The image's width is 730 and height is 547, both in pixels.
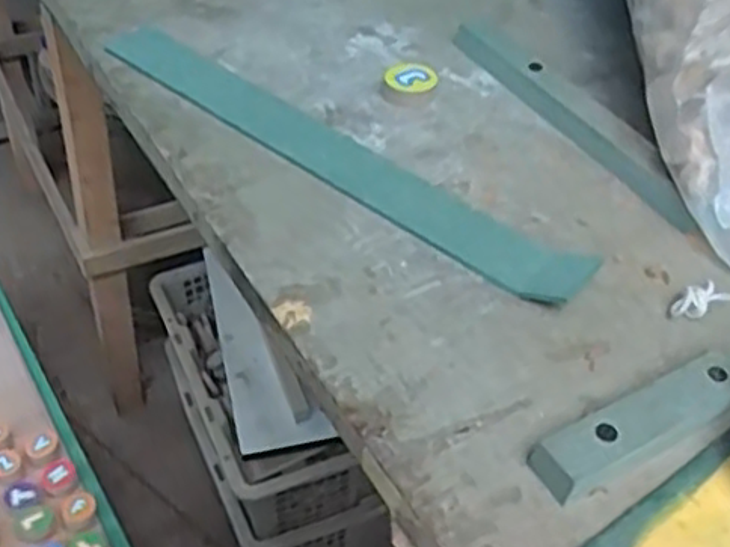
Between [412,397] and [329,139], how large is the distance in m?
0.17

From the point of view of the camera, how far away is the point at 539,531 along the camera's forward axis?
0.31m

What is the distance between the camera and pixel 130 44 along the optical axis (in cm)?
50.2

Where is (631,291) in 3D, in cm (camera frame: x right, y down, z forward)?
(12.0, 0.8, 39.9)

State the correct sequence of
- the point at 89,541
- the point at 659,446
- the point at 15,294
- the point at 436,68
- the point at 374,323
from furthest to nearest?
1. the point at 15,294
2. the point at 89,541
3. the point at 436,68
4. the point at 374,323
5. the point at 659,446

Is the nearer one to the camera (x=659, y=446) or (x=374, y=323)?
(x=659, y=446)

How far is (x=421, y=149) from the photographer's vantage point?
0.46m

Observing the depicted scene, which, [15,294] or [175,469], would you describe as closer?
[175,469]

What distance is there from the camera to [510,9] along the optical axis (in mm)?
575

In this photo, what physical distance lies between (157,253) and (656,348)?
2.638ft

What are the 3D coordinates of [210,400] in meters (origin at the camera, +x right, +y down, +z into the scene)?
(-0.169, 0.139, 0.963)

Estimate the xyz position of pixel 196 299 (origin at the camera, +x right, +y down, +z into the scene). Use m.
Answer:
(-0.216, 0.033, 1.132)

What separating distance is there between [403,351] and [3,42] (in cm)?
122.0

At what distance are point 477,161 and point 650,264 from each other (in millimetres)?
104

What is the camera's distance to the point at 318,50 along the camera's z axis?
0.52 metres

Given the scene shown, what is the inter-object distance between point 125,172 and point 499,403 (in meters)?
0.85

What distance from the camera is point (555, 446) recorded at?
31.8 centimetres

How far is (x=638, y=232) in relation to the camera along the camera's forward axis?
43.0 cm

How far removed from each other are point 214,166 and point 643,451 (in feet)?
0.78

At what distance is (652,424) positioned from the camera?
12.92 inches

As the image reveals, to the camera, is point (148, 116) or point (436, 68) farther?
point (436, 68)

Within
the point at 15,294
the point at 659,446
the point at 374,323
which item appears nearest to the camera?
the point at 659,446

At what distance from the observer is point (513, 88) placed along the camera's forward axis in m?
0.51
